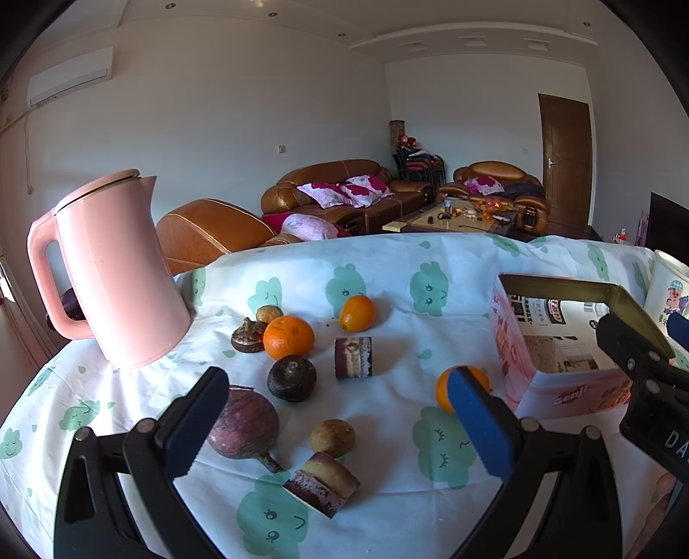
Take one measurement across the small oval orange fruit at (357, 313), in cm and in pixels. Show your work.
True size ≈ 3.6 cm
Edges: (340, 313), (376, 313)
Size in pixels = 376 - 340 = 36 px
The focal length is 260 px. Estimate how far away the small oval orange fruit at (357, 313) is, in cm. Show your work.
Distance = focal length * true size / size in pixels = 260 * 3.6 / 36 = 26.0 cm
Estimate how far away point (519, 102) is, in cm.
244.8
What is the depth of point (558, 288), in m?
0.22
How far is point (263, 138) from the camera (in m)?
2.29
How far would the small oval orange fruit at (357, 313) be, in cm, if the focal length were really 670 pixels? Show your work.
Distance = focal length * true size / size in pixels = 670 * 3.6 / 36 = 67.0 cm
